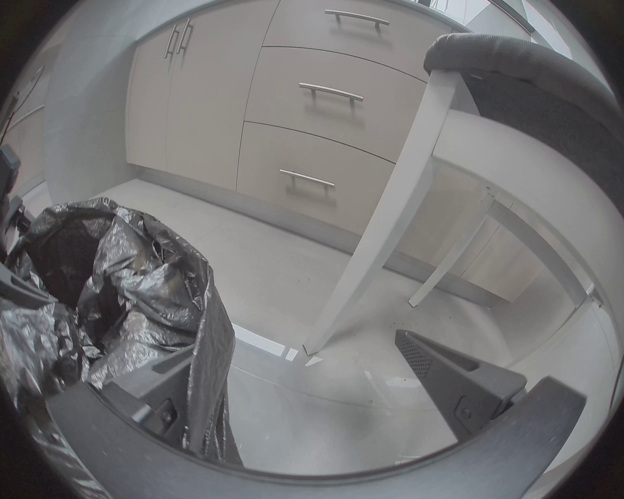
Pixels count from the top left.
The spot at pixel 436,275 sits 40.0 centimeters from the camera.
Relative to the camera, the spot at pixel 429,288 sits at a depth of 42.2 centimeters.
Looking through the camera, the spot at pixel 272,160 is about 43.3 centimeters away.
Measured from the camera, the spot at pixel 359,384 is 26.4 centimeters away.
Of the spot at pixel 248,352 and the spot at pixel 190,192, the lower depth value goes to the spot at pixel 248,352.
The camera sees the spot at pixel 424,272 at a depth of 55.6 centimeters.
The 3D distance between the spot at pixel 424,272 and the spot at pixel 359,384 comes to 47.4 centimeters.
